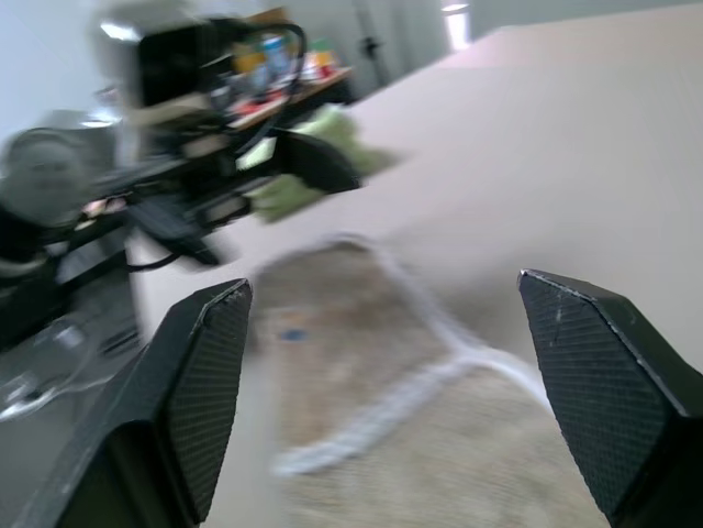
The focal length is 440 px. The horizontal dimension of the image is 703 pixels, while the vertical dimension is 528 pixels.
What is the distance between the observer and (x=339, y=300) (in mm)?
300

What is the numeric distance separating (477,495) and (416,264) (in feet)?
0.539

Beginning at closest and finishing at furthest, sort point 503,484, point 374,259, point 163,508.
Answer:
1. point 163,508
2. point 503,484
3. point 374,259

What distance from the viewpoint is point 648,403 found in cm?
6.0

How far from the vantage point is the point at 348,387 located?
9.21 inches

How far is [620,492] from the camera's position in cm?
6.6

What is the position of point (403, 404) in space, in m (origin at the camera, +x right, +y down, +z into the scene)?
(0.029, 0.071, 0.213)

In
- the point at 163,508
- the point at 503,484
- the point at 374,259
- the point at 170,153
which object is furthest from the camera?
the point at 374,259

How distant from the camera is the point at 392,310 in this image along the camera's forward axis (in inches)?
10.72

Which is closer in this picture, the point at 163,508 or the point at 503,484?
the point at 163,508

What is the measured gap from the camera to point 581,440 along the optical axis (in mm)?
77

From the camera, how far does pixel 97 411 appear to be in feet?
0.189

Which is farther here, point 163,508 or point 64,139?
point 64,139

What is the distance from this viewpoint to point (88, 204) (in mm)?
305

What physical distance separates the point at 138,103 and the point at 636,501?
0.765 feet

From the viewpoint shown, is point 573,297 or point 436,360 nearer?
point 573,297

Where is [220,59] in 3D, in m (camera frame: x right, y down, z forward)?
(-0.063, -0.101, 0.218)

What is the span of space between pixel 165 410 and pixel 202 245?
169 millimetres

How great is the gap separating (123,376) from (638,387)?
0.074m

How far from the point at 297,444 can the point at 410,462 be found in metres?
0.060

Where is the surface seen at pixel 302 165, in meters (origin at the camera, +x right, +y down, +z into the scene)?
(-0.026, -0.057, 0.262)

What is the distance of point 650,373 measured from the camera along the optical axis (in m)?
0.061

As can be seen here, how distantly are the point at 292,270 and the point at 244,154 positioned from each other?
130 mm
